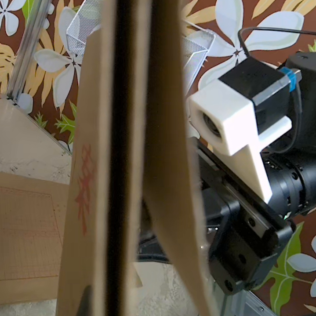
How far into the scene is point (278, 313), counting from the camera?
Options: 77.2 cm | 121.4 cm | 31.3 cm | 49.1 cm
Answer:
77.2 cm
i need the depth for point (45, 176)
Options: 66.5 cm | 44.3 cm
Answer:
66.5 cm
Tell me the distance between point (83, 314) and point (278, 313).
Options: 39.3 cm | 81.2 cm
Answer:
81.2 cm
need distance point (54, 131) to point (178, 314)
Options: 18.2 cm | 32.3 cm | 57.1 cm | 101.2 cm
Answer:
57.1 cm
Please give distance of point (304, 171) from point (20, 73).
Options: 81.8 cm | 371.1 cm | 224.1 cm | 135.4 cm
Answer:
81.8 cm
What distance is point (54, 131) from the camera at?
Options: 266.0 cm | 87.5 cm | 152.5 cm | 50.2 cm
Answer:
87.5 cm
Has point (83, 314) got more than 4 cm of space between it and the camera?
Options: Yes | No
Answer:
Yes
